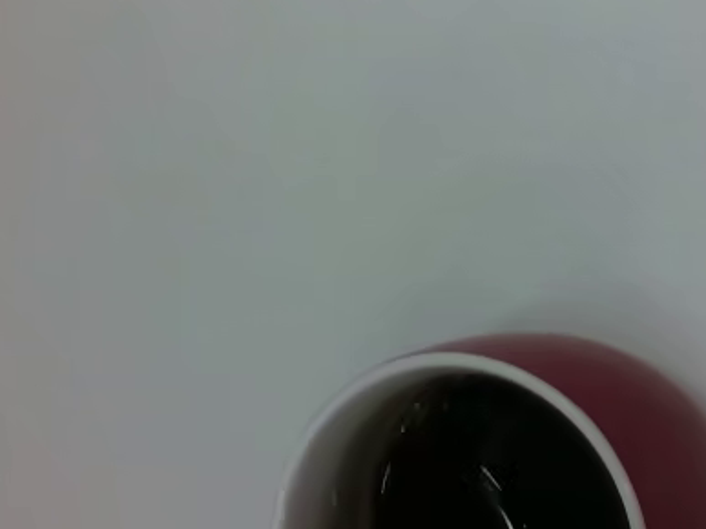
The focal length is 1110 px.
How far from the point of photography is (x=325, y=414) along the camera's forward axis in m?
0.239

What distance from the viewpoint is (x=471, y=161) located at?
32.1 cm

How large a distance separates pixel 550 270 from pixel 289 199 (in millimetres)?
88

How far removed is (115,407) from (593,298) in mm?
165

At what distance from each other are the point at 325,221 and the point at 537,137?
7.0 cm

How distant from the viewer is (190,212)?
14.40 inches

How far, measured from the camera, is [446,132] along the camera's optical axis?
32.6 centimetres

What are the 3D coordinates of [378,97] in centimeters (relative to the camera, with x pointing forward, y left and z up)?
(33.8, -0.8, 5.1)

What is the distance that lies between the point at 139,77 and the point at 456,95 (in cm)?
12.0

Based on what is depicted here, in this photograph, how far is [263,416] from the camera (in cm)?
34.5

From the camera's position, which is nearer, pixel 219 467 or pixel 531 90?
pixel 531 90

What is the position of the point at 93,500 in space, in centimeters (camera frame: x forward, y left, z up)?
(37.2, 8.7, -7.9)

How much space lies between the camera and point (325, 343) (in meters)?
0.337

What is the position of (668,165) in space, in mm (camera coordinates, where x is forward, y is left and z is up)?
(295, -82, 26)

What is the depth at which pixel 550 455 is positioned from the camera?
28.7 cm

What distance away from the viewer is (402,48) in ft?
1.101

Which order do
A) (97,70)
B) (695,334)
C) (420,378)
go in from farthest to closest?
(97,70), (695,334), (420,378)

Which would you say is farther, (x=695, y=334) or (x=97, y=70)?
(x=97, y=70)

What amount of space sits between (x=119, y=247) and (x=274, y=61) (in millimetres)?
84

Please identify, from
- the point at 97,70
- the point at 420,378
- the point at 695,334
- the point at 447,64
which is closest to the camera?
the point at 420,378

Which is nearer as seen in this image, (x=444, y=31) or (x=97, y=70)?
(x=444, y=31)

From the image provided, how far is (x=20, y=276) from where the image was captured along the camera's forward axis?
39.9 centimetres

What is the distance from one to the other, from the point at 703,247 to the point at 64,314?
21.5 centimetres
